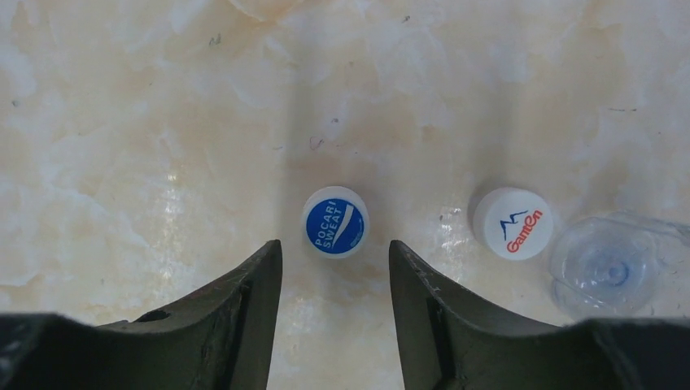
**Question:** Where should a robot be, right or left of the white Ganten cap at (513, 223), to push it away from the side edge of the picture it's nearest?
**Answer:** right

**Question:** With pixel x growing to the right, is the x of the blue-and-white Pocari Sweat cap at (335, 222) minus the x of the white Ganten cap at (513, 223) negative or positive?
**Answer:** negative

